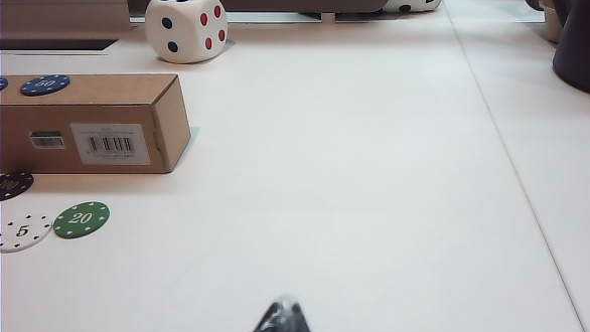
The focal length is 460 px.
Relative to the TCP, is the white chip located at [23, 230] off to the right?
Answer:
No.
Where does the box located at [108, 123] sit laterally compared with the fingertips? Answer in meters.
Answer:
That's 0.176 meters left.
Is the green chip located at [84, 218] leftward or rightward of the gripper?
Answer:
The green chip located at [84, 218]? left.
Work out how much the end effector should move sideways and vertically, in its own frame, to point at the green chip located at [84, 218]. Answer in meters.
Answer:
It's 0.179 meters left and 0.159 meters down in the gripper's frame.
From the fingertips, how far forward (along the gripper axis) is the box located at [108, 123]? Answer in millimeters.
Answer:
256 millimeters more.
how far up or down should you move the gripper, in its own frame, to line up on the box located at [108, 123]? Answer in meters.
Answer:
The up/down move of the end effector in its own frame that lines it up with the box located at [108, 123] is 0.113 meters down.
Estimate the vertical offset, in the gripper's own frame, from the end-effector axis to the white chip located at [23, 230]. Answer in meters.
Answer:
In the tool frame, the vertical correction needed to align with the white chip located at [23, 230] is 0.159 meters down.
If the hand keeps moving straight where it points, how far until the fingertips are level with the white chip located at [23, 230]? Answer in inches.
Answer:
About 7.1 inches along the axis.
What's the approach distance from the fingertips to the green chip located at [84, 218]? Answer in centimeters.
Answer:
It's 19.3 centimeters.
